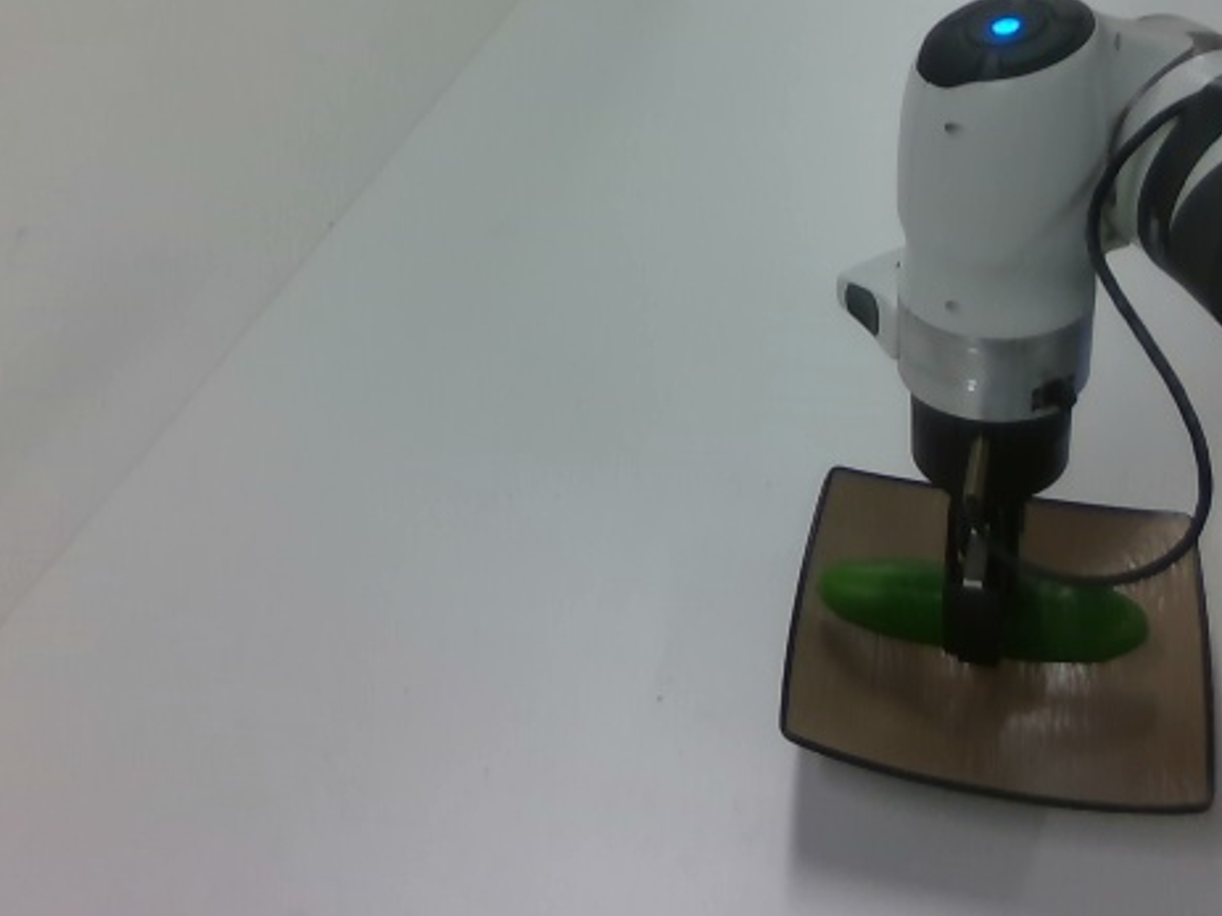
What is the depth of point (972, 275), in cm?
69.1
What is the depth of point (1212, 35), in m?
0.70
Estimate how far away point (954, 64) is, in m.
0.66
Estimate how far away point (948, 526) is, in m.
0.80
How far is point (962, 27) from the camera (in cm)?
67.3
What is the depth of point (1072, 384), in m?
0.73
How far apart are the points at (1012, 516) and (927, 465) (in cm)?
5.4
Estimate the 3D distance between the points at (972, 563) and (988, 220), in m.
0.19
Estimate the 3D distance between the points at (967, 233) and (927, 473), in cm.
15.3
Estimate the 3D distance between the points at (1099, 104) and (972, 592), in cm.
24.4
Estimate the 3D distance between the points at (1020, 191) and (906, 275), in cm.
8.4
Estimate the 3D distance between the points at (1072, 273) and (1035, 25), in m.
0.11
